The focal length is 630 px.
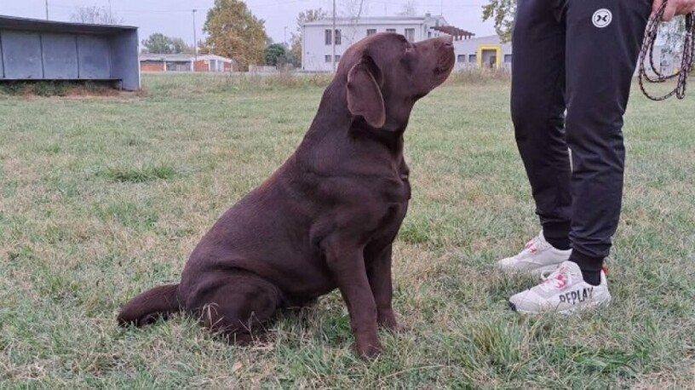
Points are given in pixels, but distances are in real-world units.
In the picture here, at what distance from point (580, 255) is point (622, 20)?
35.0 inches

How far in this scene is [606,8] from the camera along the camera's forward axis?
2.19m

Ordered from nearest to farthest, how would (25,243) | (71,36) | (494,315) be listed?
(494,315), (25,243), (71,36)

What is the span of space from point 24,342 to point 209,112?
9.30m

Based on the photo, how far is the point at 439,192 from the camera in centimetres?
450

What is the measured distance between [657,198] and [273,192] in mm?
3075

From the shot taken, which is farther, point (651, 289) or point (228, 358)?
point (651, 289)

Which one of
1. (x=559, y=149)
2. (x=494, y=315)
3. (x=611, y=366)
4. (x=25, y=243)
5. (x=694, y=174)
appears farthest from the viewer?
(x=694, y=174)

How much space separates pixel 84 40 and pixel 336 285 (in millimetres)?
14803

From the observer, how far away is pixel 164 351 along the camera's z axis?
6.93 feet

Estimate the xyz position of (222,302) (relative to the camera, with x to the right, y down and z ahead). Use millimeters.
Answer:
(-432, 373, 2186)

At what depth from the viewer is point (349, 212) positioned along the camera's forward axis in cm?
203

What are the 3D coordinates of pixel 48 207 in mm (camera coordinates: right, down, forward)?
(-1973, 81, 4156)

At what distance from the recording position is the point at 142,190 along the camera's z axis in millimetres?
4664

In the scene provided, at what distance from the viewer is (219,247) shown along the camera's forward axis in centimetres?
227

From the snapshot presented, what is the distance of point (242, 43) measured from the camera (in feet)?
169

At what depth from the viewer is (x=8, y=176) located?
5141mm

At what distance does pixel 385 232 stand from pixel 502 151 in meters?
4.60

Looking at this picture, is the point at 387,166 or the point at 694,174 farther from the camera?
the point at 694,174

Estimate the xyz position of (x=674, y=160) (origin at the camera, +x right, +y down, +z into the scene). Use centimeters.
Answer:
(301, -32, 581)

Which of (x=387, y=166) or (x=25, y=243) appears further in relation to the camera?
(x=25, y=243)

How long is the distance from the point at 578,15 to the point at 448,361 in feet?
4.28

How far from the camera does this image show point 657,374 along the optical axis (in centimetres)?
194
